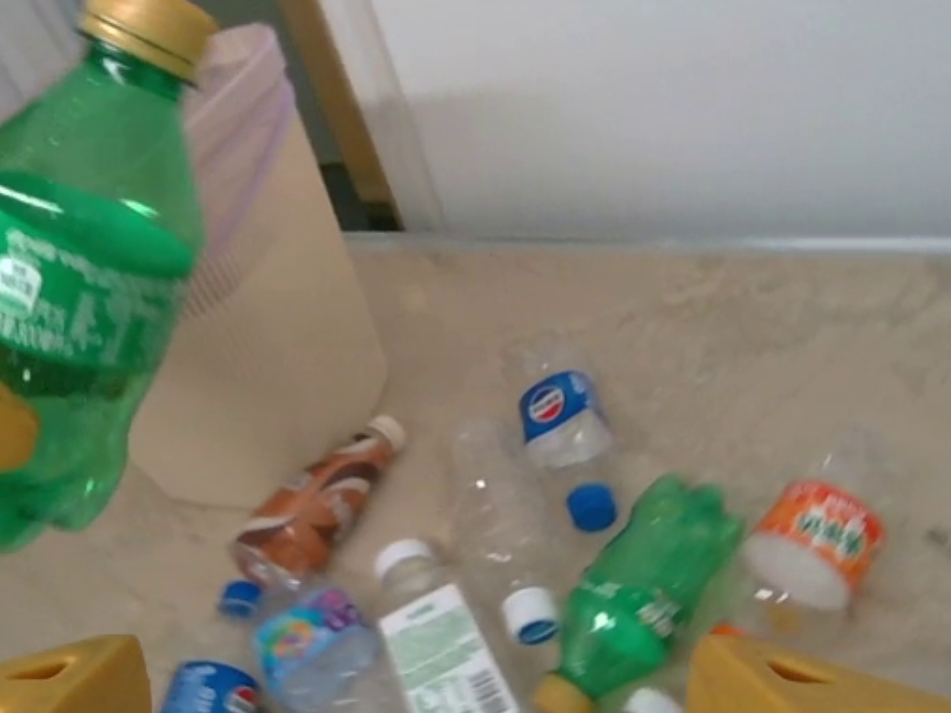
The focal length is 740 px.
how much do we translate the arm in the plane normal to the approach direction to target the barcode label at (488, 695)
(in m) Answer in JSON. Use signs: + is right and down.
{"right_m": 0.038, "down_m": 0.246}

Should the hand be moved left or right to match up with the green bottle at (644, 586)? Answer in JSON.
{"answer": "right"}

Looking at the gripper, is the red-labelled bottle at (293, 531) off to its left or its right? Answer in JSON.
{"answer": "left"}

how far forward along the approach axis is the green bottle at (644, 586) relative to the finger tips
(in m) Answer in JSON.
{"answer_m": 0.244}

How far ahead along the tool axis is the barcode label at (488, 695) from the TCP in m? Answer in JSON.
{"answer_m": 0.216}

